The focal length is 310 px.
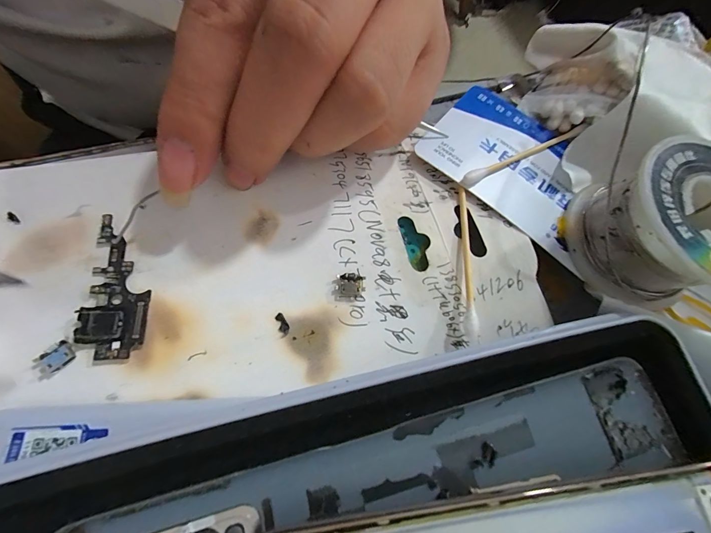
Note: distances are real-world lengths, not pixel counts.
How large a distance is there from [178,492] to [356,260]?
0.255ft

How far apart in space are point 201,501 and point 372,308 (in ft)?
0.220

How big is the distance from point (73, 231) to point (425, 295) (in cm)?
12.1

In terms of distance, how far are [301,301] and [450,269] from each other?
0.177ft

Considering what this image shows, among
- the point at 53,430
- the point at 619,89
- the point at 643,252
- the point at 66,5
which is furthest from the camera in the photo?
the point at 66,5

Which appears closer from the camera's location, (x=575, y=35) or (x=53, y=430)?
(x=53, y=430)

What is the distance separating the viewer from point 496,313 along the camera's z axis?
0.111 meters

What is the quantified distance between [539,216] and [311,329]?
9.8 cm

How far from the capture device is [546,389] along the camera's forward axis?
0.293 feet

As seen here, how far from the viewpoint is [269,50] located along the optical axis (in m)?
0.074

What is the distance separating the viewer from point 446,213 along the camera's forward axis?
0.395 feet

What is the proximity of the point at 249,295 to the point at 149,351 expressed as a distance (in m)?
0.033

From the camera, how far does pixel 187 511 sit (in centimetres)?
7.1

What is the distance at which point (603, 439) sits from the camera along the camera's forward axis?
8.8 cm

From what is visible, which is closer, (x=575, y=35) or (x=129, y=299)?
(x=129, y=299)

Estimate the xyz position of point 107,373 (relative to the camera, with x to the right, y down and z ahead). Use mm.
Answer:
(-74, 32, 93)

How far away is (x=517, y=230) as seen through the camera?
0.120m

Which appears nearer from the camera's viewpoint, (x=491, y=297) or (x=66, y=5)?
(x=491, y=297)

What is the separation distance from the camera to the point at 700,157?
0.342ft

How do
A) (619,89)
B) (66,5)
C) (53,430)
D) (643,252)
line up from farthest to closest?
(66,5) > (619,89) > (643,252) > (53,430)

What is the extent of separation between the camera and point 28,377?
91mm

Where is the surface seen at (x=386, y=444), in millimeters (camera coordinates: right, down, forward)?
(8, 46, 80)

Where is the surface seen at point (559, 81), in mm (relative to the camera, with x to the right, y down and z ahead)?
(97, -88, 149)
